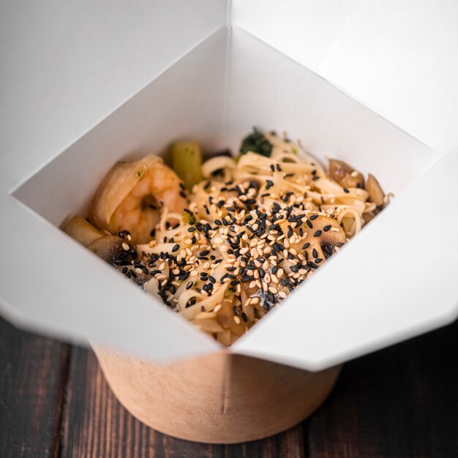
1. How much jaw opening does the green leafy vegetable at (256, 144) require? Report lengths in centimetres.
1.1 centimetres
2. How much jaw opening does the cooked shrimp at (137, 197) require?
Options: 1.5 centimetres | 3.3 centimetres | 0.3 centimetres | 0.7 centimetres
3.3 centimetres
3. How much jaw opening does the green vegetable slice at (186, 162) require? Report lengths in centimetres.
1.2 centimetres
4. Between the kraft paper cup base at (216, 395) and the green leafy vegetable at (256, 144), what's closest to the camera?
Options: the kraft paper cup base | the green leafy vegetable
the kraft paper cup base
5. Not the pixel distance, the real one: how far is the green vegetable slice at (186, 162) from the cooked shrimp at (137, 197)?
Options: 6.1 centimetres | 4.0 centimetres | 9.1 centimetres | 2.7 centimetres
2.7 centimetres
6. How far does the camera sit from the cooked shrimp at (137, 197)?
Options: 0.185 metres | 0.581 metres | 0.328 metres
0.328 metres
